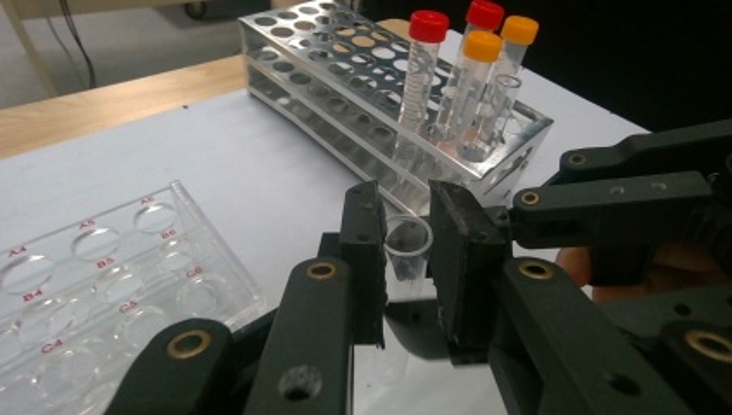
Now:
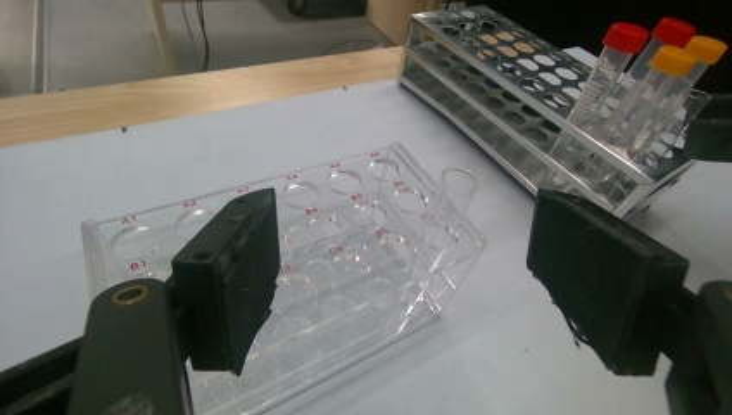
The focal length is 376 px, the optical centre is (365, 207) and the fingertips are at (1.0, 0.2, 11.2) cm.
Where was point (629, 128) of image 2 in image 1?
[460, 121]
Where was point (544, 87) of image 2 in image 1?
[378, 83]
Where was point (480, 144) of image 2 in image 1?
[332, 151]
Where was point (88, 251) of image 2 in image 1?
out of view
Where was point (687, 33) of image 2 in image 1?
[497, 15]
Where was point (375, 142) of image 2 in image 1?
[208, 167]
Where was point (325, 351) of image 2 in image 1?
out of view
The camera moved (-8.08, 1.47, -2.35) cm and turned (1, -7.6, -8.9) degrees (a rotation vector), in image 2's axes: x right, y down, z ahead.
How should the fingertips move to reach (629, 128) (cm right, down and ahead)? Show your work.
In image 1: (460, 121)
Lens distortion: small
Corrected for the turn = (460, 121) rotated by (-1, 7.6, 8.9) degrees = (527, 144)
Disparity in x = 527 − 629 = -102 px
Pixels from centre = 527 − 365 = 162 px
Depth = (focal length × move right − pixels from centre × move ahead) ÷ disparity = (376 × (-8.08) − 162 × (-2.35)) ÷ (-102) = (-3038.08 − (-380.7)) ÷ (-102) = -2657.38 ÷ (-102) = 26.1 cm
Right of the camera ≈ 18.5 cm
Down from the camera ≈ -5.5 cm
Offset = (right, down, depth) − fingertips = (18.5, -5.5, 26.1) − (1.0, 0.2, 11.2) = (17.5, -5.7, 14.9) cm
Between the fingers? no
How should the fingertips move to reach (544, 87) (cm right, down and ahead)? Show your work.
In image 1: (378, 83)
Lens distortion: small
Corrected for the turn = (378, 83) rotated by (-1, 7.6, 8.9) degrees = (447, 96)
Disparity in x = 447 − 544 = -97 px
Pixels from centre = 447 − 365 = 82 px
Depth = (focal length × move right − pixels from centre × move ahead) ÷ disparity = (376 × (-8.08) − 82 × (-2.35)) ÷ (-97) = (-3038.08 − (-192.7)) ÷ (-97) = -2845.38 ÷ (-97) = 29.3 cm
Right of the camera ≈ 14.1 cm
Down from the camera ≈ -9.5 cm
Offset = (right, down, depth) − fingertips = (14.1, -9.5, 29.3) − (1.0, 0.2, 11.2) = (13.1, -9.7, 18.1) cm
Between the fingers? no
